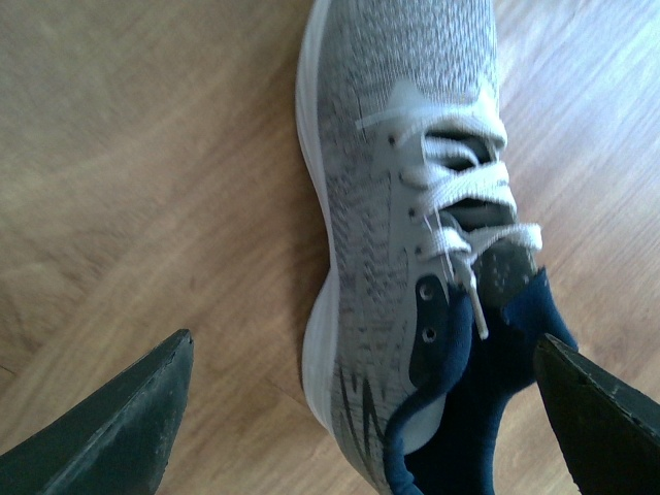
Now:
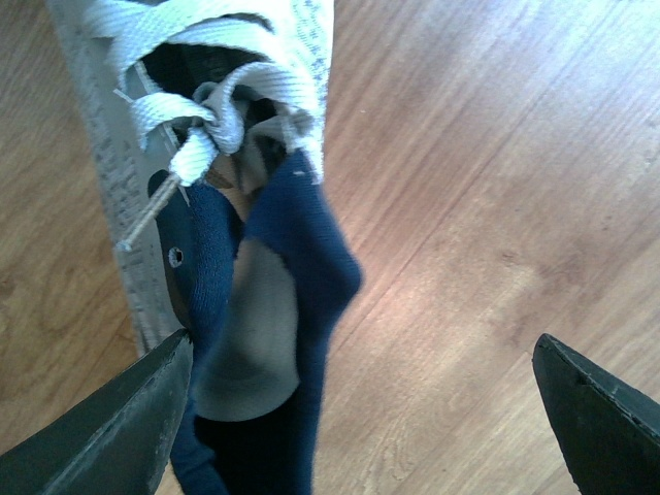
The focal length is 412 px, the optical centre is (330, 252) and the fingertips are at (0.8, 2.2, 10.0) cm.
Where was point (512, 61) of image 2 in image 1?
[587, 189]
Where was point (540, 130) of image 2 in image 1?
[603, 240]
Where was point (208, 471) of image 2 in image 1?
[415, 488]
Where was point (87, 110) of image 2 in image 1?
[366, 219]
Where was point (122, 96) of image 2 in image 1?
[427, 224]
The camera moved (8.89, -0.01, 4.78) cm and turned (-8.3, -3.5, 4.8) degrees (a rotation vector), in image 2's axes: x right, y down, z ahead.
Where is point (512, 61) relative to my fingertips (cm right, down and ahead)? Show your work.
Match in image 1: (587, 189)
Lens distortion: small
With the camera's turn undone = (587, 189) rotated by (8.3, 3.5, -4.8) degrees = (625, 97)
Disparity in x = 625 - 512 = 113 px
Pixels from centre = 625 - 330 = 295 px
Depth = (focal length * move right - pixels from centre * move ahead) / disparity = (412 * 8.89 - 295 * 4.78) / 113 = (3662.68 - 1410.1) / 113 = 2252.58 / 113 = 19.9 cm
Right of the camera = (x - centre x) * depth / focal length = (512 - 330) * 19.9 / 412 = 8.8 cm
Down from the camera = (y - centre y) * depth / focal length = (61 - 252) * 19.9 / 412 = -9.2 cm
Offset = (right, down, depth) - fingertips = (8.8, -9.2, 19.9) - (0.8, 2.2, 10.0) = (8.0, -11.4, 9.9) cm
Between the fingers? no
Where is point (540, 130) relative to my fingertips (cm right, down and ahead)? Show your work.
Match in image 1: (603, 240)
Lens distortion: small
With the camera's turn undone = (603, 240) rotated by (8.3, 3.5, -4.8) degrees = (642, 152)
Disparity in x = 642 - 540 = 102 px
Pixels from centre = 642 - 330 = 312 px
Depth = (focal length * move right - pixels from centre * move ahead) / disparity = (412 * 8.89 - 312 * 4.78) / 102 = (3662.68 - 1491.36) / 102 = 2171.32 / 102 = 21.3 cm
Right of the camera: about 11.0 cm
Down from the camera: about -6.4 cm
Offset = (right, down, depth) - fingertips = (11.0, -6.4, 21.3) - (0.8, 2.2, 10.0) = (10.2, -8.6, 11.3) cm
Between the fingers? no
